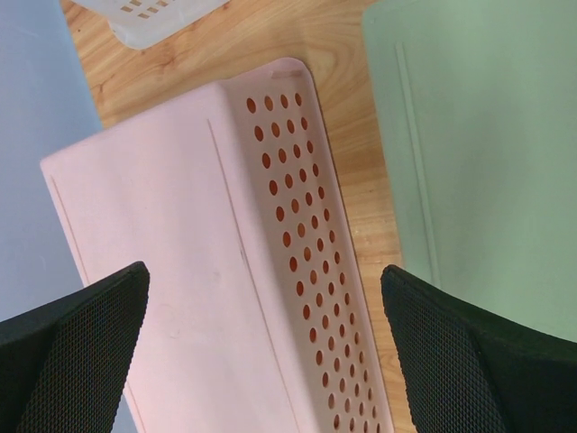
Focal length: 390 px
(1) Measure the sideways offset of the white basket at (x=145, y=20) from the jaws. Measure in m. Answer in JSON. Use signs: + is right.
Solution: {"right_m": -0.093}
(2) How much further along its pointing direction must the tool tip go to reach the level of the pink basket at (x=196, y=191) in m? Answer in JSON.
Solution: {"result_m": 0.066}
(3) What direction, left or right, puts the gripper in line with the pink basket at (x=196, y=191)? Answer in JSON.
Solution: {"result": "left"}
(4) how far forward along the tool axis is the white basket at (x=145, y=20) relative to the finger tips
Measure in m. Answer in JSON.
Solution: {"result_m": 0.216}
